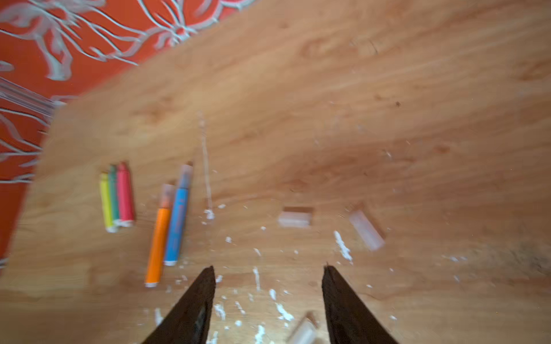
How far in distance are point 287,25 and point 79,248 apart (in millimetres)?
524

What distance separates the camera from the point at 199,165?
0.305 metres

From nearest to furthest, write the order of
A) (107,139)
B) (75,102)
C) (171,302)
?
(171,302) → (107,139) → (75,102)

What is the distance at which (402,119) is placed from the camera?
0.707ft

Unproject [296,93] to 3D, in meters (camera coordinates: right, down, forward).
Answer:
(0.039, -0.098, 0.277)

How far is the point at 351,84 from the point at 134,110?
43.4 centimetres

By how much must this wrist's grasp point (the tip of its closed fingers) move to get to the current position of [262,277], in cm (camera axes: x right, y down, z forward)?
(-0.7, 6.9, 12.7)

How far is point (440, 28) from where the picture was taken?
229mm

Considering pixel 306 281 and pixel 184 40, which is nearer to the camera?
pixel 306 281

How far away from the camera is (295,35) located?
0.309m

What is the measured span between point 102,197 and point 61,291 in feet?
0.526

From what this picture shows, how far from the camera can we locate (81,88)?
0.549m

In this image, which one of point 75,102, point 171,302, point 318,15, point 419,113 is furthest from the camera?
point 75,102

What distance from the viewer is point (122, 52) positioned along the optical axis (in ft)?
1.541

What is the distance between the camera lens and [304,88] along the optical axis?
274mm

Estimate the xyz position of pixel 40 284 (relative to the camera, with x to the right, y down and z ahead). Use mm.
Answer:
(-435, 211, 366)

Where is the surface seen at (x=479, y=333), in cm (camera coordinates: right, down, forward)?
(16.4, 12.2, 15.1)

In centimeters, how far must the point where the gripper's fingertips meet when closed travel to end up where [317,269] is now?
13.1

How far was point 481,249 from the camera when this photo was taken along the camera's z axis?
0.163 m

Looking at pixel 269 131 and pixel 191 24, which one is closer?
pixel 269 131

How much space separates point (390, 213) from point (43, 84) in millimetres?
853

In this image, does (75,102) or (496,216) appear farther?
(75,102)

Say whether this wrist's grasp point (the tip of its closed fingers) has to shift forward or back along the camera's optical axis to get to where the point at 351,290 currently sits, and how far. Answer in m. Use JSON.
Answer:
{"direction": "back", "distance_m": 0.020}

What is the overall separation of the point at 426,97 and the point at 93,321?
0.536 metres

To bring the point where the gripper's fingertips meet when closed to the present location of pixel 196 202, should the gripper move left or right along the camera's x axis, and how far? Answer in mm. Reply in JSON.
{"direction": "left", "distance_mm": 107}

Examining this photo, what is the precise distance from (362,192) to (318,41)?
21.9cm

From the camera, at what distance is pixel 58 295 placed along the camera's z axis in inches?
13.30
